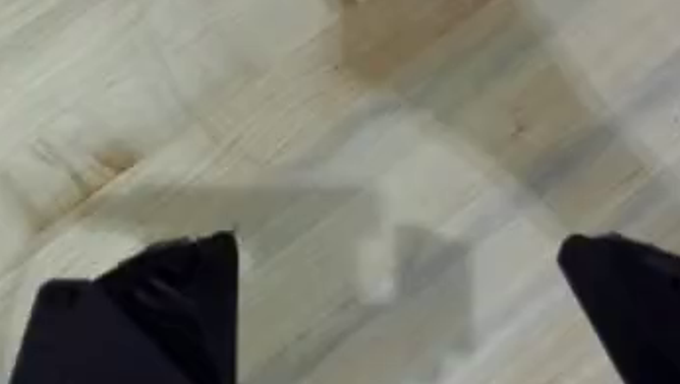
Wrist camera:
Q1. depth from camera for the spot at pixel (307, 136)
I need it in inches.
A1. 16.9

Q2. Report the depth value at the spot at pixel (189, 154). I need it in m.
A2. 0.415

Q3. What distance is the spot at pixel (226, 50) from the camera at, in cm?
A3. 42.5

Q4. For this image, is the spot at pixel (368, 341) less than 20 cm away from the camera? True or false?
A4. False.

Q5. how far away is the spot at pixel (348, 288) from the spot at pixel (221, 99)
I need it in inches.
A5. 5.3

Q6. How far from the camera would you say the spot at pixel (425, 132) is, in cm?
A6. 44.3

